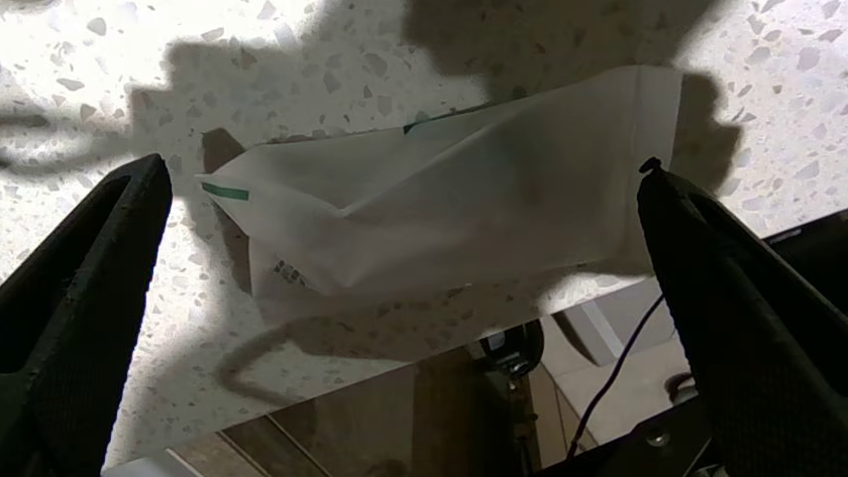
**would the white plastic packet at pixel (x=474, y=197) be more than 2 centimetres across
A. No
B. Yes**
B

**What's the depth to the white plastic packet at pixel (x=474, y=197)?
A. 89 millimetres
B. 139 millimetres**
B

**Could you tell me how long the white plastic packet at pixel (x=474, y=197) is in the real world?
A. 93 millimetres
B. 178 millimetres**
A

